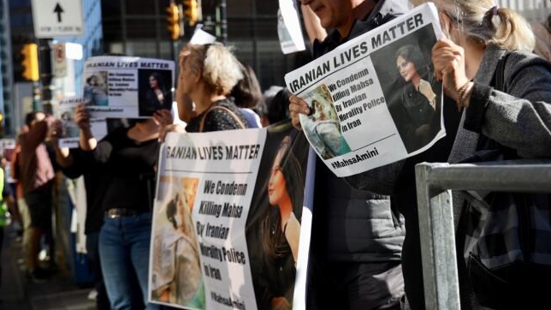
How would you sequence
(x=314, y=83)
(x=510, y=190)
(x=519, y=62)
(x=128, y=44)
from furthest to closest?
(x=128, y=44) → (x=314, y=83) → (x=519, y=62) → (x=510, y=190)

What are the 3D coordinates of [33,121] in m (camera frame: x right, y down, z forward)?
(-3.73, -0.52, 14.25)

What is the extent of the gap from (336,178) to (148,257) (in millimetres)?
2146

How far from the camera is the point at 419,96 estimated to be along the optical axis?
8.49 ft

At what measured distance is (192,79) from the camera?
4.88 m

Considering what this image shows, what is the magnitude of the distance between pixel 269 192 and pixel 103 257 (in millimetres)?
1861

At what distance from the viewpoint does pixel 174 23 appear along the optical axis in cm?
2767

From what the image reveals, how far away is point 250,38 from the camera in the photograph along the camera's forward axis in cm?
5537

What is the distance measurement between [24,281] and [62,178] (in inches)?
77.9

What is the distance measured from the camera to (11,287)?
538 inches

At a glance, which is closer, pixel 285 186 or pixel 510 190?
pixel 510 190

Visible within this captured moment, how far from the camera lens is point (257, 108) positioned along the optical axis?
7.52 m

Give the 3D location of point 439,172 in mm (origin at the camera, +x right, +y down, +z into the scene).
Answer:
(329, 35, 1843)

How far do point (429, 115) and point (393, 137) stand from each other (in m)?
0.17

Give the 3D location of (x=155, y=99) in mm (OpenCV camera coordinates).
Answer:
(-700, -322, 5365)

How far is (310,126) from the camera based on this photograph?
118 inches

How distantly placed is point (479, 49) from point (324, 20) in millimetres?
833

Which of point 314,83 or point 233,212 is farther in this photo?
point 233,212

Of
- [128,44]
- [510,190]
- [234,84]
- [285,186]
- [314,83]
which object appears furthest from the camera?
[128,44]

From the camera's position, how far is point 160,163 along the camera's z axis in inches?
202

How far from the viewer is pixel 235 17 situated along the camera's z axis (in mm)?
54950

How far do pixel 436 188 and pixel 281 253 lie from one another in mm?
1989
